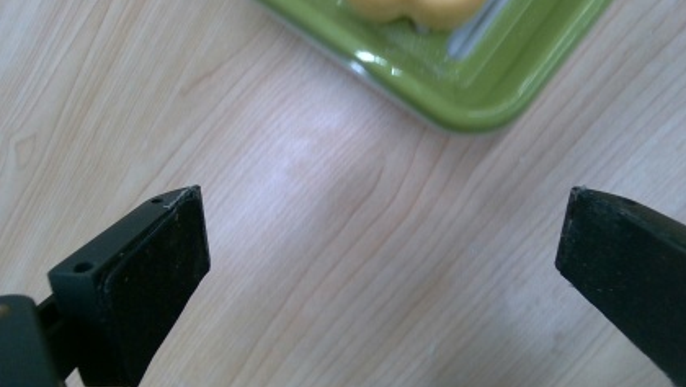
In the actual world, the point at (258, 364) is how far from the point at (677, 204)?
198 mm.

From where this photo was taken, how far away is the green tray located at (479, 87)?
138 mm.

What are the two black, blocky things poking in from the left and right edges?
The gripper's fingers

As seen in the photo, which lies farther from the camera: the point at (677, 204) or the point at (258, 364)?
The point at (258, 364).

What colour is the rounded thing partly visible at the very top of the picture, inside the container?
It is a yellowish-orange colour.

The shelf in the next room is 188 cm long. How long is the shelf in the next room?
188 cm

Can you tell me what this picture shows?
A robot gripper's two black fingers are above a light wood-grain surface, with part of a green tray holding a yellowish-orange object at the top.

